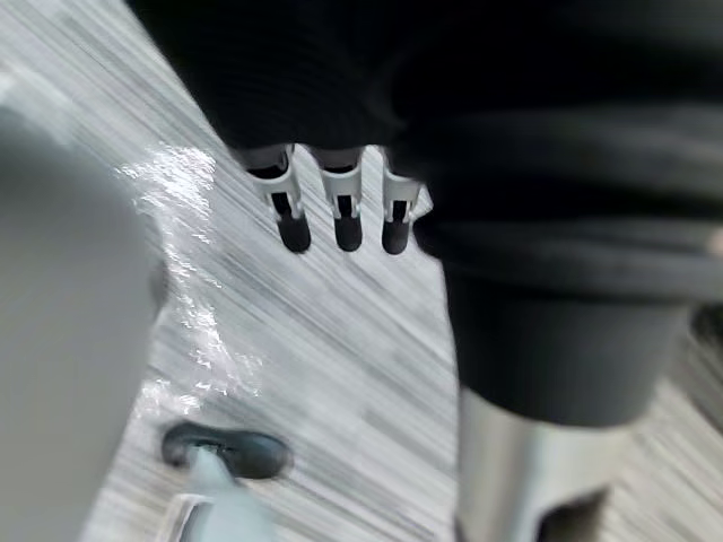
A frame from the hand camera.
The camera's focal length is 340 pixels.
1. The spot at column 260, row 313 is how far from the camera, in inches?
20.4in
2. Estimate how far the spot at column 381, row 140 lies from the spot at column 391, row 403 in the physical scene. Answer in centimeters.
56.5cm
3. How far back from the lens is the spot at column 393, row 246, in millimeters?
185mm
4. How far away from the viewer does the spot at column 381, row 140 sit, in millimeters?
77mm
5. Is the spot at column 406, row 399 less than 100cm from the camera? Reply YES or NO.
YES
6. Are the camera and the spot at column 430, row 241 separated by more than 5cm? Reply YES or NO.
YES
